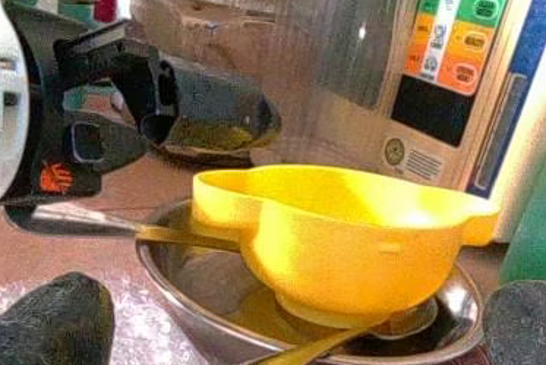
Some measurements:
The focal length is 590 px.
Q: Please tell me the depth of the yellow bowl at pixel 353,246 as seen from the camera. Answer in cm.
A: 23.9 cm or so.
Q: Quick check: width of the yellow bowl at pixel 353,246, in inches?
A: About 4.6 in.
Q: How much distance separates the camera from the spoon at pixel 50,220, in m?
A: About 0.221 m.
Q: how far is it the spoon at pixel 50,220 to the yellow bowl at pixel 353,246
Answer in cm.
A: 11.8 cm or so.
